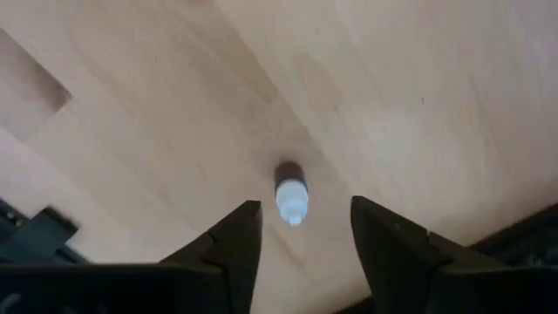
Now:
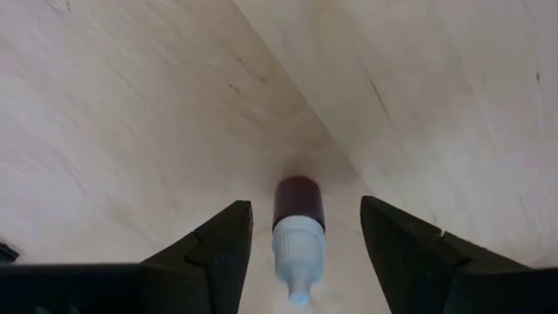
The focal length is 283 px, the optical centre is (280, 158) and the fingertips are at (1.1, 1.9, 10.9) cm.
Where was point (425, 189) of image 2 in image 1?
[372, 172]
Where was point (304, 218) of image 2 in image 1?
[294, 186]
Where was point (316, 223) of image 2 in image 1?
[302, 187]
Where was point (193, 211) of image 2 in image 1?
[219, 190]
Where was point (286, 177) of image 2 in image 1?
[281, 163]
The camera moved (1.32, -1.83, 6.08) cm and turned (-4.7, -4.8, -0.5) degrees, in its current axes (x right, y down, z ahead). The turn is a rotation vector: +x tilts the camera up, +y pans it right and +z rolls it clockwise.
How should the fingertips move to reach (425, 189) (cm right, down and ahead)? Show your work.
Match in image 1: (372, 172)
Lens distortion: small
With the camera's turn undone = (372, 172) rotated by (4.7, 4.8, 0.5) degrees = (399, 150)
Parallax in y = 150 - 189 = -39 px
Pixels from centre = 150 - 158 = -8 px
Depth = (focal length * move down - pixels from centre * move ahead) / parallax = (283 * (-1.83) - (-8) * 6.08) / (-39) = (-517.89 - (-48.64)) / (-39) = -469.25 / (-39) = 12.0 cm
Right of the camera = (x - centre x) * depth / focal length = (425 - 280) * 12.0 / 283 = 6.1 cm
Down from the camera = (y - centre y) * depth / focal length = (189 - 158) * 12.0 / 283 = 1.3 cm
From the fingertips = (right, down, depth) - fingertips = (6.1, 1.3, 12.0) - (1.1, 1.9, 10.9) = (5.0, -0.6, 1.1) cm
Between the fingers? no
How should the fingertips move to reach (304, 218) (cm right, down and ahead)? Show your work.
Match in image 1: (294, 186)
Lens distortion: small
With the camera's turn undone = (294, 186) rotated by (4.7, 4.8, 0.5) degrees = (318, 163)
Parallax in y = 163 - 218 = -55 px
Pixels from centre = 163 - 158 = 5 px
Depth = (focal length * move down - pixels from centre * move ahead) / parallax = (283 * (-1.83) - 5 * 6.08) / (-55) = (-517.89 - 30.4) / (-55) = -548.29 / (-55) = 10.0 cm
Right of the camera = (x - centre x) * depth / focal length = (304 - 280) * 10.0 / 283 = 0.8 cm
Down from the camera = (y - centre y) * depth / focal length = (218 - 158) * 10.0 / 283 = 2.1 cm
From the fingertips = (right, down, depth) - fingertips = (0.8, 2.1, 10.0) - (1.1, 1.9, 10.9) = (-0.3, 0.2, -0.9) cm
Between the fingers? yes
